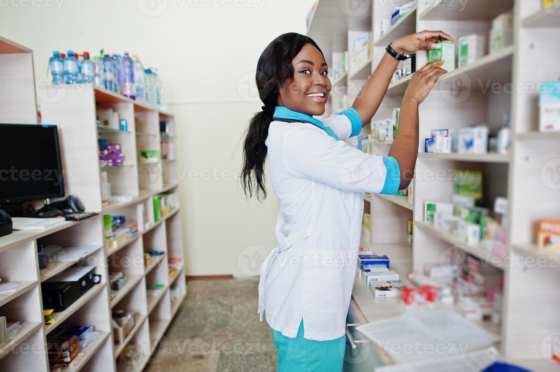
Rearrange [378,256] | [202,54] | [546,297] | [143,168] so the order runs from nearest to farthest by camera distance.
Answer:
[546,297] → [378,256] → [143,168] → [202,54]

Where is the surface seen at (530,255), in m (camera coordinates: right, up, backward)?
(0.45, -0.12, -0.62)

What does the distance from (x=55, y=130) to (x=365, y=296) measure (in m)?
1.88

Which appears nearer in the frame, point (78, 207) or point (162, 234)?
point (78, 207)

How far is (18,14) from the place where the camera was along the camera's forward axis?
3.86 meters

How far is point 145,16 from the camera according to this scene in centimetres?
378

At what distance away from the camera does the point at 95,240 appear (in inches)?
83.5

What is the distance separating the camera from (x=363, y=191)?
1028 mm

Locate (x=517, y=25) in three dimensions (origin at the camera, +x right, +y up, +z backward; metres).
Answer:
(0.41, 0.28, -0.60)

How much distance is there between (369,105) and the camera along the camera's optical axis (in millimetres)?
1520

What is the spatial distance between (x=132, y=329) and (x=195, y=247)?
1.63 meters

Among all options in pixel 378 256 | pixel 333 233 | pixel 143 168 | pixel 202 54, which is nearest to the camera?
pixel 333 233

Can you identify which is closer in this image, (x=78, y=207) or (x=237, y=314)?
(x=78, y=207)

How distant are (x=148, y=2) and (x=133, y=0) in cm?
18

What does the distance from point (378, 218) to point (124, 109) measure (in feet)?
6.45

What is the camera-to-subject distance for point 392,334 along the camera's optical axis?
0.81m

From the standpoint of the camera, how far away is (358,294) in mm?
1339

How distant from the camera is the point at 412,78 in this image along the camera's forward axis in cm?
102

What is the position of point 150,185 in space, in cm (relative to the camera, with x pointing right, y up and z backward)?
(-118, 0, -318)

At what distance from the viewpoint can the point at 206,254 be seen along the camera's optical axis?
4176mm

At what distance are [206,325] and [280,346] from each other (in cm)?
213

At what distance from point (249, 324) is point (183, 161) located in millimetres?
1936

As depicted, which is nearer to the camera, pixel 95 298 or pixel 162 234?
pixel 95 298
